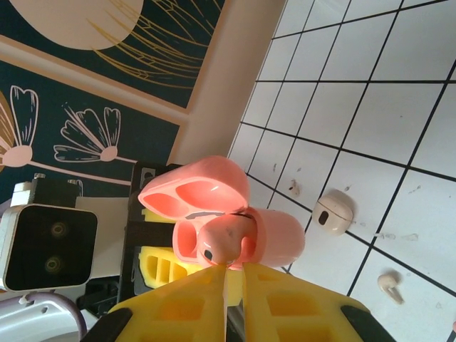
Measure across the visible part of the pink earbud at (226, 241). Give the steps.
Actual span ≈ 1.7 cm
Edges: (226, 214), (226, 264)
Apparent span = 264 - 214 = 50 px
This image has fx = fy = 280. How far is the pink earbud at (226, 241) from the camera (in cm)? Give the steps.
Depth = focal length × actual span / apparent span = 280 × 1.7 / 50 = 9.5 cm
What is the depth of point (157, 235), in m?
0.16
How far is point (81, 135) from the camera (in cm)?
60.3
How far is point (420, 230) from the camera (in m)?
0.29
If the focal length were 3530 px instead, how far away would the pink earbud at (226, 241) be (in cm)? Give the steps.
Depth = focal length × actual span / apparent span = 3530 × 1.7 / 50 = 120.0 cm
